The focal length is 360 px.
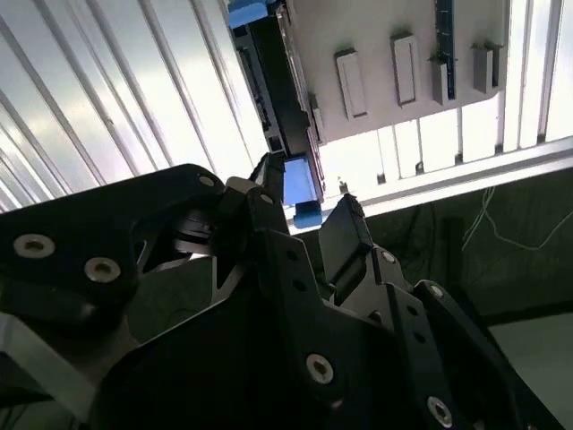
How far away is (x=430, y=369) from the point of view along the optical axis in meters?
0.078

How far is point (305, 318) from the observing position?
7.4 centimetres

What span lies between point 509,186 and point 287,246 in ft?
5.002

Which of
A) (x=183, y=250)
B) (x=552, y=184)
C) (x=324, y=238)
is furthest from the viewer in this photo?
(x=552, y=184)

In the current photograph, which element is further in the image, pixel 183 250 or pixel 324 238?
pixel 324 238

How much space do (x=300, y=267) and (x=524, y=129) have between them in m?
0.354

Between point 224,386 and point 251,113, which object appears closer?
point 224,386

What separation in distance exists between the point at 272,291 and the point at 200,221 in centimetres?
4.0

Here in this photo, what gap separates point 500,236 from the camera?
57.77 inches

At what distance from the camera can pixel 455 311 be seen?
113 mm

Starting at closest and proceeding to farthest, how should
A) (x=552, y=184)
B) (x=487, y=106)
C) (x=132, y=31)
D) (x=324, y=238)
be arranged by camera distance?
(x=324, y=238)
(x=132, y=31)
(x=487, y=106)
(x=552, y=184)

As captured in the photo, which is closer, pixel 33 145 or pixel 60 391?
pixel 60 391

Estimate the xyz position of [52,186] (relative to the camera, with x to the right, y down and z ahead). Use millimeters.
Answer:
(-244, -27, 369)

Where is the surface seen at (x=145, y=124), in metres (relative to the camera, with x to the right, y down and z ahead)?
(-0.133, -0.083, 0.335)

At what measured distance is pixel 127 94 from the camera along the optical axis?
1.047ft

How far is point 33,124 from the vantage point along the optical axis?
0.332 metres

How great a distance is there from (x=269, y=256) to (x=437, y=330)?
0.196ft

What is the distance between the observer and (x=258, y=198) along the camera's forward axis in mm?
114

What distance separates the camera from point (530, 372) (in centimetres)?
159.4

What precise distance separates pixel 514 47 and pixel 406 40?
4.05 inches

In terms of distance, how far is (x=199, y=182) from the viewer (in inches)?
4.20

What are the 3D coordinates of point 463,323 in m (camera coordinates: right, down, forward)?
(0.054, 0.034, 0.107)
